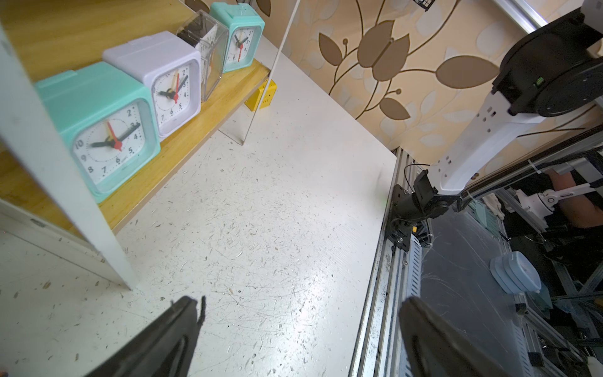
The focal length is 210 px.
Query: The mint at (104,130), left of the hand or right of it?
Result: Left.
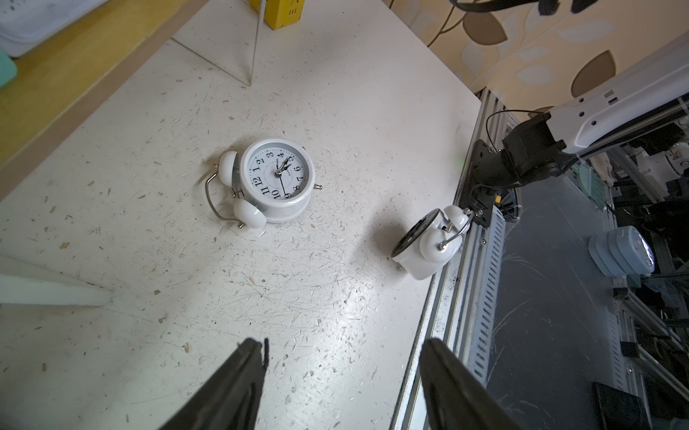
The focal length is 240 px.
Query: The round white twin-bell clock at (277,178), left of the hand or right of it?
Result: Left.
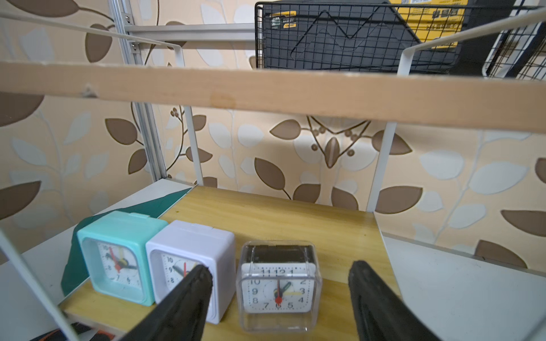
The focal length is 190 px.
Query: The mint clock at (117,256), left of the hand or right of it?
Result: Left.
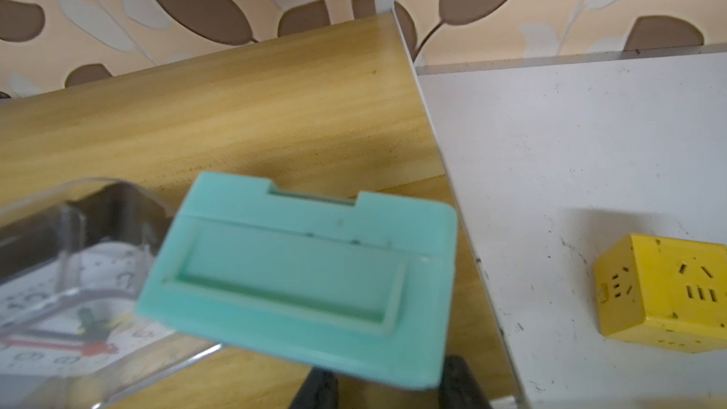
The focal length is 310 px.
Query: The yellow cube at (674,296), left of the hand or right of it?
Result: Right.
